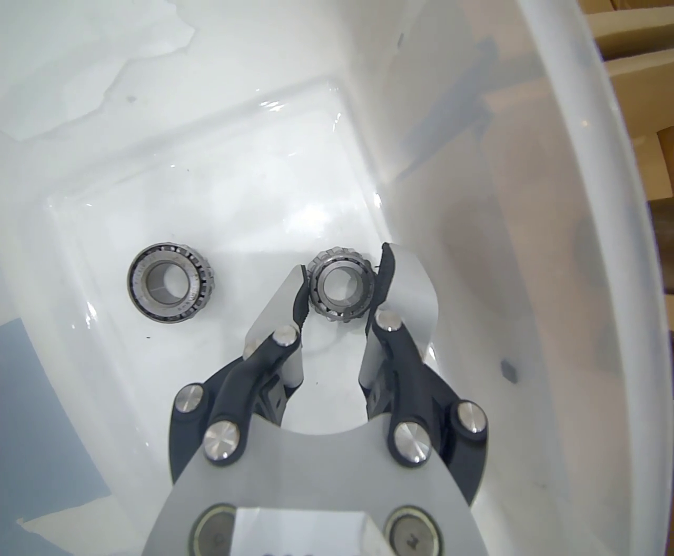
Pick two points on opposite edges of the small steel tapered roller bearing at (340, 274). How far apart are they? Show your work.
Physical size ≈ 3.7 cm
Opposite edges: (337, 246), (346, 322)
Size in the image = sqrt((346 - 337)^2 + (322 - 246)^2) = 77 px
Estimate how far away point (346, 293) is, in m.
0.138
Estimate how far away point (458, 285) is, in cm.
10.4
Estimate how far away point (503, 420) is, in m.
0.107
